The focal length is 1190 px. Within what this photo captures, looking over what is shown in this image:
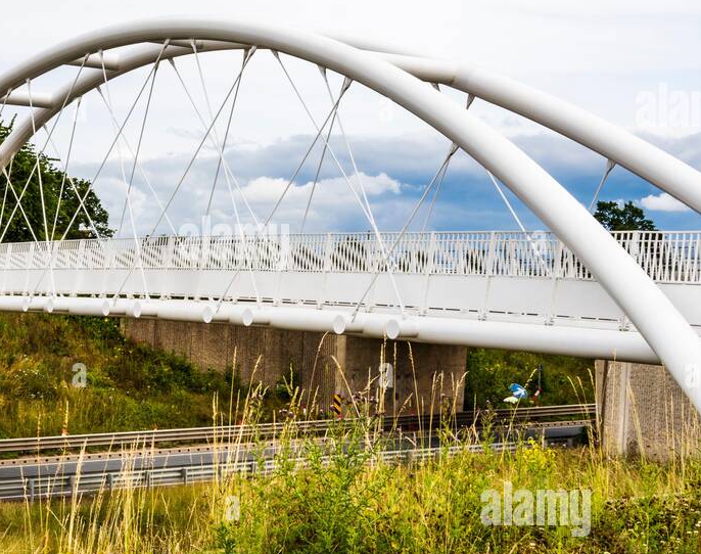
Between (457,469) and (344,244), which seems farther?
(344,244)

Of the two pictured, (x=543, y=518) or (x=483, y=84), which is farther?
(x=483, y=84)

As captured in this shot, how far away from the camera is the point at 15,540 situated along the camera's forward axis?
13958 mm

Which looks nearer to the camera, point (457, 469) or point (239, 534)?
point (239, 534)

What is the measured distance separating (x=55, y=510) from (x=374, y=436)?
42.5 ft

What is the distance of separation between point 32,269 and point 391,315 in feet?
32.8

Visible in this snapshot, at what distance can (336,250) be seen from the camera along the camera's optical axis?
757 inches

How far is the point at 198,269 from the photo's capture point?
19105 mm

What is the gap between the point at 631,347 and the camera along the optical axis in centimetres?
1327

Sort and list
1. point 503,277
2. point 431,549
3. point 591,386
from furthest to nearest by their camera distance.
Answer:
1. point 591,386
2. point 503,277
3. point 431,549

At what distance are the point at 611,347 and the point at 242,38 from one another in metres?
8.13

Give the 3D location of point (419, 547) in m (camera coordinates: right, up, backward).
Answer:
(0.35, -1.38, -6.14)

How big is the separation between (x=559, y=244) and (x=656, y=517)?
8.53 metres

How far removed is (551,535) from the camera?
6359 mm

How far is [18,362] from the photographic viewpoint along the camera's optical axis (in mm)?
35896

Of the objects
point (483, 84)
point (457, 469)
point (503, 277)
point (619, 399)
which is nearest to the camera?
point (457, 469)

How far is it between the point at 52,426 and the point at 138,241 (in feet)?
39.2

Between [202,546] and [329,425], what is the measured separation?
104 cm

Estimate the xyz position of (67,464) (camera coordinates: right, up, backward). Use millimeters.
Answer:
(-6057, -4031, -25091)

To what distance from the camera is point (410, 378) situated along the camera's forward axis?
3329cm

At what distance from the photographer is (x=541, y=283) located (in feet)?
48.7

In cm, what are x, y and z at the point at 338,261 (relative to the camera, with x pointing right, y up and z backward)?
(-20, 25, -1922)

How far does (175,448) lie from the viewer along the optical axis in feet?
90.1
